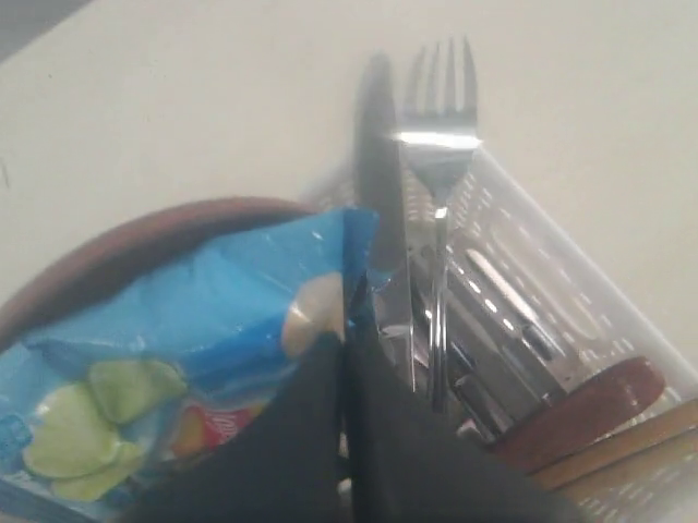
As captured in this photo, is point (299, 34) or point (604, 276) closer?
point (604, 276)

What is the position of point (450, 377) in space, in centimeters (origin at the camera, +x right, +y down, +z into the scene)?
(3.8, 5.1, 19.6)

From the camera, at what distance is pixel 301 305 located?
0.147 metres

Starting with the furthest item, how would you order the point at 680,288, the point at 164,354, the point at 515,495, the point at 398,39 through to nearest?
the point at 398,39 → the point at 680,288 → the point at 164,354 → the point at 515,495

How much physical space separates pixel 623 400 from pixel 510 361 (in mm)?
39

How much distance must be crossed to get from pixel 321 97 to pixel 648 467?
0.786 feet

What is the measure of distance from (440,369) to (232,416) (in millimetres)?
75

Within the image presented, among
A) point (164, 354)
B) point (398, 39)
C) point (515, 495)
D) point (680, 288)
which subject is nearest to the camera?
point (515, 495)

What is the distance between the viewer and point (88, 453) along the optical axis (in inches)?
5.74

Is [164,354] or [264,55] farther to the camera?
[264,55]

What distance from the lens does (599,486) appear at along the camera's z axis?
0.529ft

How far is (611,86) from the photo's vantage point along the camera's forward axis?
11.39 inches

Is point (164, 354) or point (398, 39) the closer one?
point (164, 354)

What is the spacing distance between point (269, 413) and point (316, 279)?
0.226 ft

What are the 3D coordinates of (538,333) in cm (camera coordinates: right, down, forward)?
(6.9, 3.5, 19.5)

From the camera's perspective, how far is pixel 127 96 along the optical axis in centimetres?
34.7

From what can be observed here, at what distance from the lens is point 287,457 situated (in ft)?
0.217

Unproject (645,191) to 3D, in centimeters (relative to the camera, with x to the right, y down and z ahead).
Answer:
(14.9, -2.3, 27.1)

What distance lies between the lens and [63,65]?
0.370 meters

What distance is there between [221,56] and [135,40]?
68 millimetres

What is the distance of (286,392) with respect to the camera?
0.086 meters

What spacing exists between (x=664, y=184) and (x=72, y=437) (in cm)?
27.5

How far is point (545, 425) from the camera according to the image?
0.169 metres
